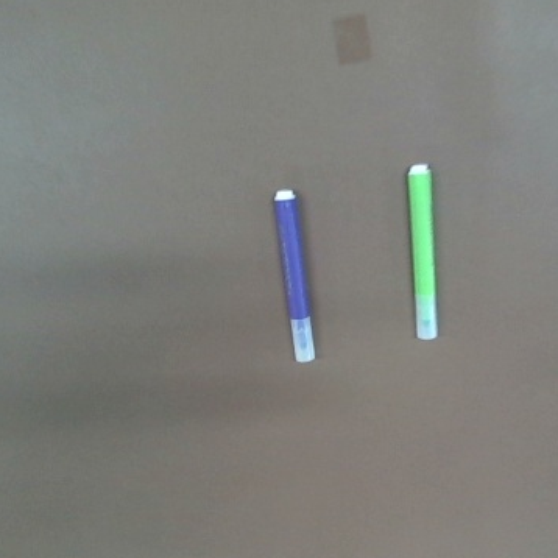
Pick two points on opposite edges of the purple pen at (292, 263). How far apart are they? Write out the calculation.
Actual size ≈ 13.5 cm
Endpoints: (284, 190), (305, 362)
Size in pixels = sqrt((305 - 284)^2 + (362 - 190)^2) = 173 px
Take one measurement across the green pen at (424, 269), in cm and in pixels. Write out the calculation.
Actual size ≈ 13.4 cm
Endpoints: (418, 164), (429, 338)
Size in pixels = sqrt((429 - 418)^2 + (338 - 164)^2) = 174 px
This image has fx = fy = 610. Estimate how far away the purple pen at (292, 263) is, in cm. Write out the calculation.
Distance = focal length * actual size / size in pixels = 610 * 13.5 / 173 = 47.6 cm
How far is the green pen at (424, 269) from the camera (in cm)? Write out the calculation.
Distance = focal length * actual size / size in pixels = 610 * 13.4 / 174 = 47.0 cm
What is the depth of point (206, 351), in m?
0.487
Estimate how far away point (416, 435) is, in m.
0.515
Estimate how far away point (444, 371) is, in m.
0.497
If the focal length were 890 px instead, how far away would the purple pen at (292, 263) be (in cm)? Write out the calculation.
Distance = focal length * actual size / size in pixels = 890 * 13.5 / 173 = 69.5 cm
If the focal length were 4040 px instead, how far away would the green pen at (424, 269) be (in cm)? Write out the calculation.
Distance = focal length * actual size / size in pixels = 4040 * 13.4 / 174 = 311.1 cm
